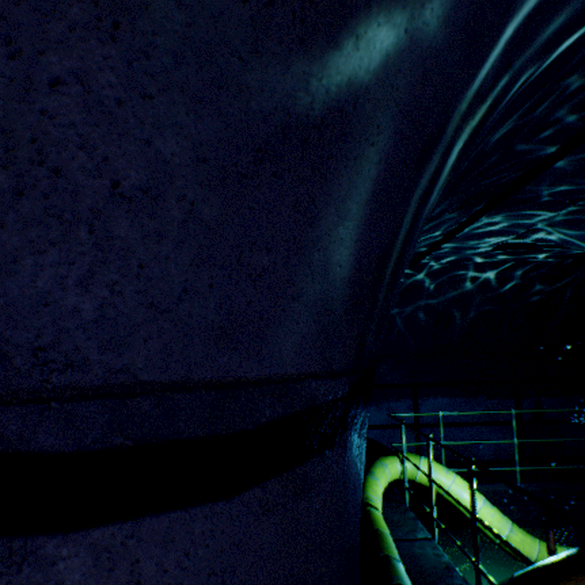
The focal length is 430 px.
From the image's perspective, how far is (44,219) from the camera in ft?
1.93

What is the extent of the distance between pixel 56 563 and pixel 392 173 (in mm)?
1007

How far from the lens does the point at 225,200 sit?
2.41 feet

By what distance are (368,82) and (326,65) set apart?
129mm

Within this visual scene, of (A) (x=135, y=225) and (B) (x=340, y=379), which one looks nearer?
(A) (x=135, y=225)

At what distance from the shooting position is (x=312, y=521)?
3.36ft

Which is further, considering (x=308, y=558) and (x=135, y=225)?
(x=308, y=558)

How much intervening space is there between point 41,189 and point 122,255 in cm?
14

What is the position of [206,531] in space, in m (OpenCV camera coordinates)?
(-0.16, 0.45, 0.79)

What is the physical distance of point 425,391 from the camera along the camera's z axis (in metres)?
8.92

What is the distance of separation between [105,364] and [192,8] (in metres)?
0.53

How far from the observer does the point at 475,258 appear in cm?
712

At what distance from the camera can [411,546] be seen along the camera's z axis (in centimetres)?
501

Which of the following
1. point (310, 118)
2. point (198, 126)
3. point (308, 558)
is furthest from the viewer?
point (308, 558)

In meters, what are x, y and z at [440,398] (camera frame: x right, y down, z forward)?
(3.02, 2.20, 8.90)

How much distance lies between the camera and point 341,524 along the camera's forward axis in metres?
1.19

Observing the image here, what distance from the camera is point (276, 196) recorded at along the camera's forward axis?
2.60ft

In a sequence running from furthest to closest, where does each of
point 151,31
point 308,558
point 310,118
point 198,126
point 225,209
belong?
point 308,558 → point 310,118 → point 225,209 → point 198,126 → point 151,31

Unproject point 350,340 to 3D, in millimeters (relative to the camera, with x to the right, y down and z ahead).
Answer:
(147, 125, 1111)

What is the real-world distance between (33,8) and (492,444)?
32.7ft

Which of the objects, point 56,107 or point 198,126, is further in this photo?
point 198,126

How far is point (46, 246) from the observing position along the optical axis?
1.95 ft

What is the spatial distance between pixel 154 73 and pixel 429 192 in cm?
95
